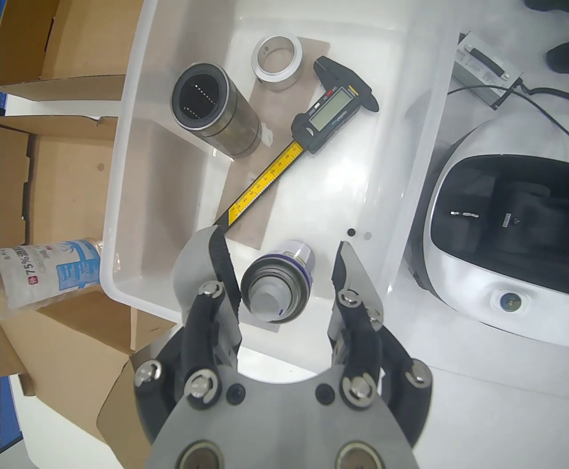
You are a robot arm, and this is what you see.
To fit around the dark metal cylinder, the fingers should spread two inches.
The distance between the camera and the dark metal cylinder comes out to six inches.
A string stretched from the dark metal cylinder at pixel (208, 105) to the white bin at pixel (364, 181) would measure six inches.
